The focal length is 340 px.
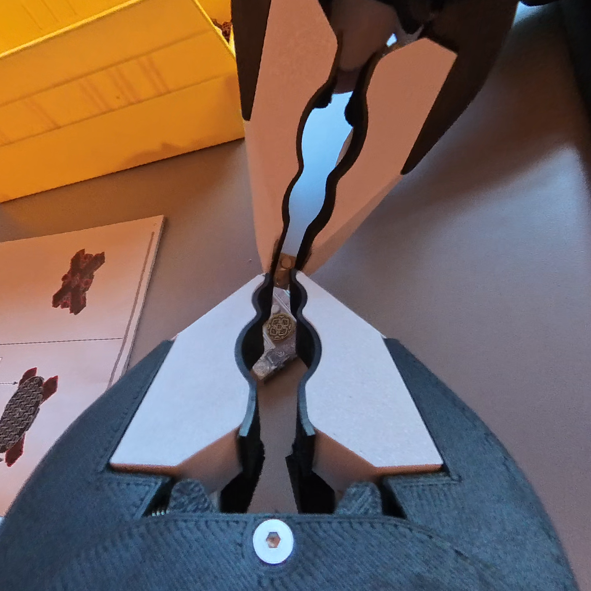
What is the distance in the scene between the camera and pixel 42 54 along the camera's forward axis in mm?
202

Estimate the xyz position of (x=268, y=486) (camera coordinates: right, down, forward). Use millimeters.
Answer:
(-13, 87, 149)

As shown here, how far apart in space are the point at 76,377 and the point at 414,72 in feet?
0.761

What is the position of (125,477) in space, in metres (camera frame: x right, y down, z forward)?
(-0.032, 0.034, 0.060)

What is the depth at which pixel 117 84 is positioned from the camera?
223mm

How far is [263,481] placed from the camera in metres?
0.151

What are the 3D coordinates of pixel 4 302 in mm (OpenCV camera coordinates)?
(-225, 7, 252)

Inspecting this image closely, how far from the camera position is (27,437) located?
18.8 cm

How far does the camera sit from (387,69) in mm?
121

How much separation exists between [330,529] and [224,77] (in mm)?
253

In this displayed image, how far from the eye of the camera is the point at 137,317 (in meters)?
0.212

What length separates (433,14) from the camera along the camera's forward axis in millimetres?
120

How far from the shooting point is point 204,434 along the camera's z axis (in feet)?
0.224

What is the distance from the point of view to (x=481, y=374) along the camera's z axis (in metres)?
0.151

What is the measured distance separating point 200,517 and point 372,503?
0.094ft

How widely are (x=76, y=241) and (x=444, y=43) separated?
27.1cm
